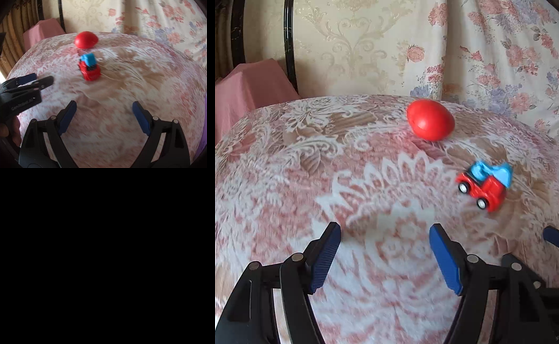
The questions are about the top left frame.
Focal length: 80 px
1. I want to know how far the red ball at [86, 39] is from the camera. Use centimeters. Round it.
19 cm
2. Compute the depth of the toy car at [89, 69] in camera coordinates. Use centimeters. Round it.
13 cm
3. How far does the spot at [126, 123] lie from the point of view of this shot (centimeters)? Round it.
10 cm
4. Compute the depth of the spot at [74, 53] in camera coordinates. Use centimeters. Round it.
21 cm
